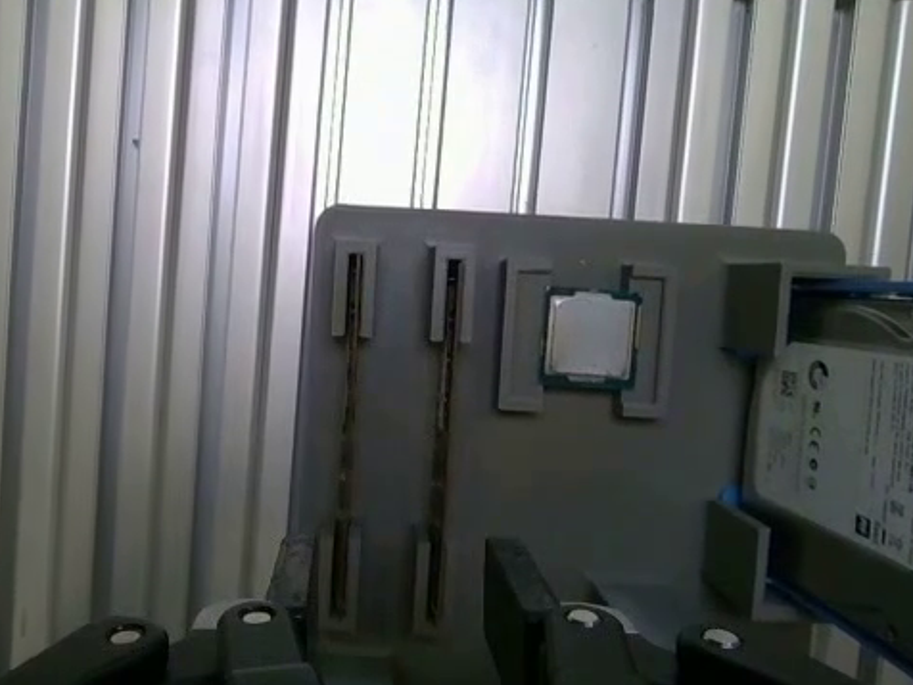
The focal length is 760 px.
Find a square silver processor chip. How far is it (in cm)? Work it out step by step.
Location: (591, 325)
Edge pixels: (587, 384), (594, 292)
Span in pixels = √((594 − 587)² + (384 − 292)²) = 92 px
True span ≈ 3.4 cm
Depth = focal length × true span / span in pixels = 760 × 3.4 / 92 = 28.1 cm
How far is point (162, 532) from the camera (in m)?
0.307
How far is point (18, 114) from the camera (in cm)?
29.8
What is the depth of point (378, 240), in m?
0.290
